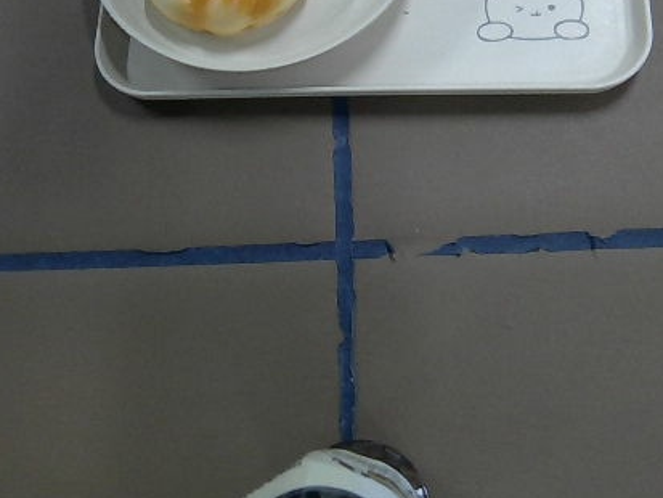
(1) farther from camera: the spot at pixel column 212, row 455 than the spot at pixel column 32, row 31?
Solution: no
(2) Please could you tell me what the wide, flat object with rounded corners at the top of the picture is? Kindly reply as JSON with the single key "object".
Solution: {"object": "tray"}
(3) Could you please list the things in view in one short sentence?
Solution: There is a white tray with a cartoon drawing on it, a white plate holding a golden-yellow bun-like item, blue tape on a brownish-grey surface, and a white and dark object at the bottom edge.
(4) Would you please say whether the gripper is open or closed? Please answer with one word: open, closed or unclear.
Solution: unclear
(5) how far apart the spot at pixel column 204, row 437 and the tray seen at column 530, row 52
Answer in a sentence.
Solution: That's roughly 26.8 centimeters.
